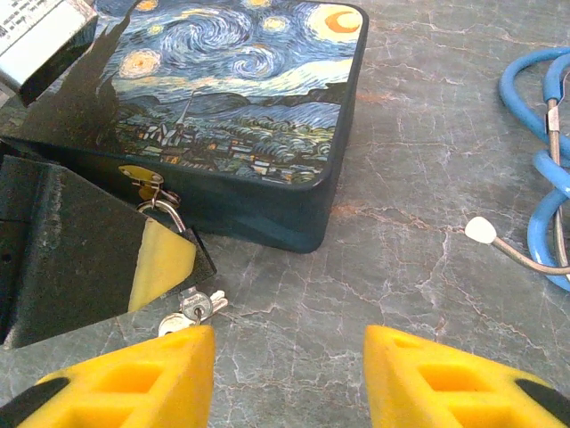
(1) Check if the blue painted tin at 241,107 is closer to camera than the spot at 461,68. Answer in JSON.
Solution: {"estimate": true}
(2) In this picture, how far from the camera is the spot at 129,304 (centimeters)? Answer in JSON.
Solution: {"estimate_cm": 12.7}
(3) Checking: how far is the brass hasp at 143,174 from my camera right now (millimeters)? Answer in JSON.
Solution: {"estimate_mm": 162}
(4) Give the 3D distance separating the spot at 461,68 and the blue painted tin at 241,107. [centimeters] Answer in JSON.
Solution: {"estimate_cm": 20.1}
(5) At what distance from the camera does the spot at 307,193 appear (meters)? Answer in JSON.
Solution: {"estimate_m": 0.146}
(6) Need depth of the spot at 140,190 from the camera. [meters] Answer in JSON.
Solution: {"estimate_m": 0.179}
